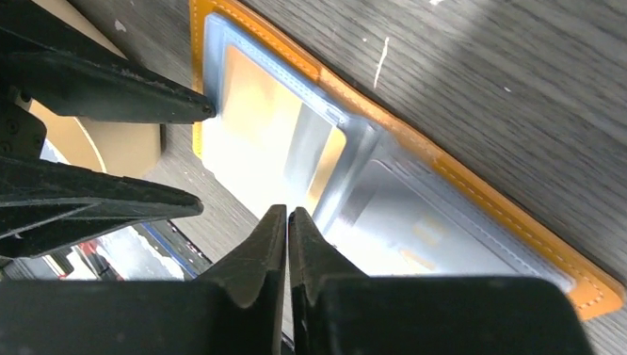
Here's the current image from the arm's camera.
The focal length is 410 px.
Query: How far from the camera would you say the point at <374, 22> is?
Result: 10.6 centimetres
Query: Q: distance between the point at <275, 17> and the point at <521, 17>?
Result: 7.2 centimetres
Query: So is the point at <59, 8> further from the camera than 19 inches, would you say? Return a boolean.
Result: false
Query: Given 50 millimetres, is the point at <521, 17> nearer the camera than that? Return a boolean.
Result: false
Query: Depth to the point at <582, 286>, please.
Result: 10.9 centimetres
